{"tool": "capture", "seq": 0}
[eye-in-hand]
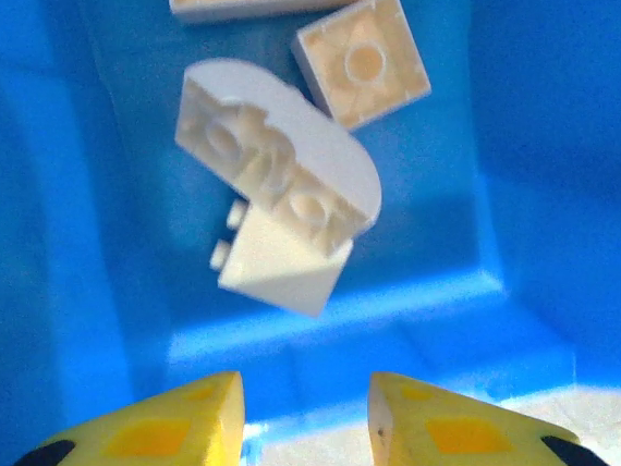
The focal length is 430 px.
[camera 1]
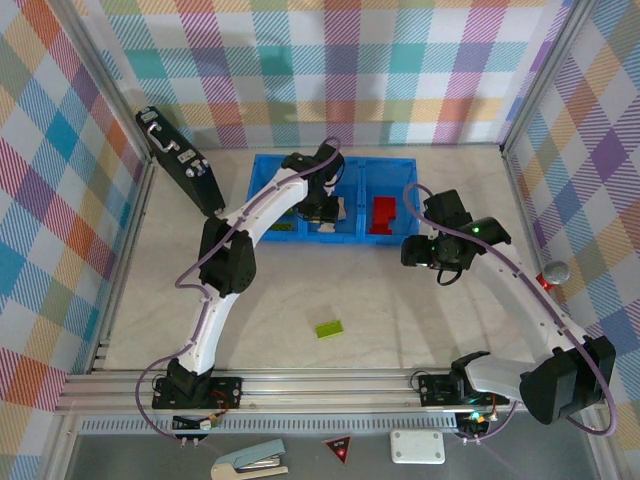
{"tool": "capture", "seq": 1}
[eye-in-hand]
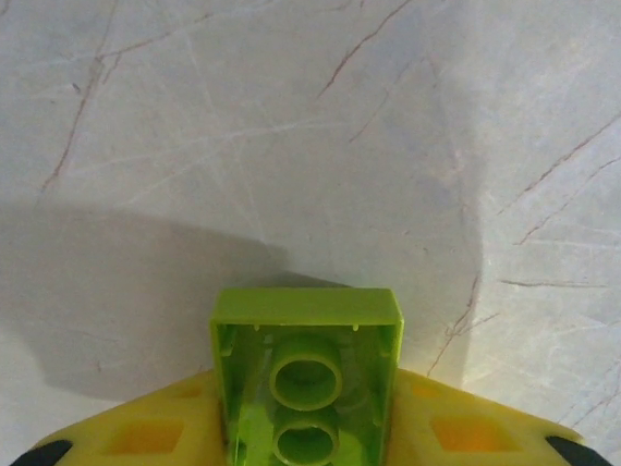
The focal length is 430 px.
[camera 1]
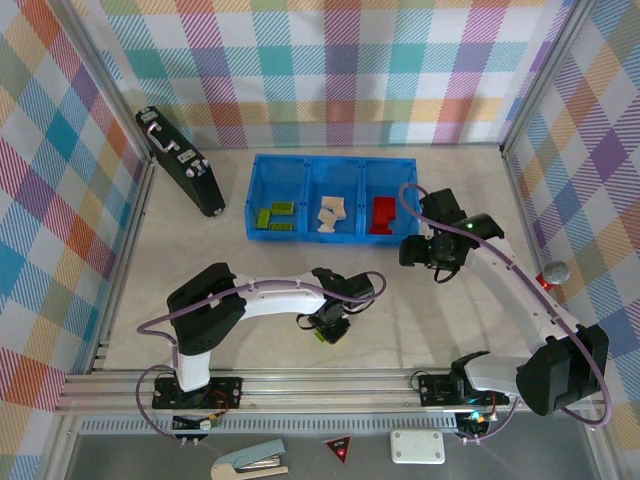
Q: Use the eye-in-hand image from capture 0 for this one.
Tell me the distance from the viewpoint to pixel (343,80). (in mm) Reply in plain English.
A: The distance from the camera to pixel (343,80) is 131 mm.
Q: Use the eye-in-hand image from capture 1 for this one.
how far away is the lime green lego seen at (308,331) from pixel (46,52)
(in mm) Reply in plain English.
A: Between pixel (46,52) and the lime green lego seen at (308,331), the distance is 62 mm.
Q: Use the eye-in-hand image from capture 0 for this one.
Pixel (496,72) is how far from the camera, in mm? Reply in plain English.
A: The distance between the lens and pixel (496,72) is 148 mm.
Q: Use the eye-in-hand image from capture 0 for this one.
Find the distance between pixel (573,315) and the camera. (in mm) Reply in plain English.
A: The distance from the camera to pixel (573,315) comes out to 133 mm.
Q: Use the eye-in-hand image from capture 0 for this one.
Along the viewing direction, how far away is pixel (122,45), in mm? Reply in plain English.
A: Looking through the camera, pixel (122,45) is about 135 mm away.
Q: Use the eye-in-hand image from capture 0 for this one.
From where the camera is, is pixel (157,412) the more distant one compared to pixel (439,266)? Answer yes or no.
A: No.
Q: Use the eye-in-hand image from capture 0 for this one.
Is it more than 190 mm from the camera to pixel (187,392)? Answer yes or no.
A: No.
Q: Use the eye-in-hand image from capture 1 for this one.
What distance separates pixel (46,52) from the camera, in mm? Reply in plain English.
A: The distance from the camera to pixel (46,52) is 65 mm.
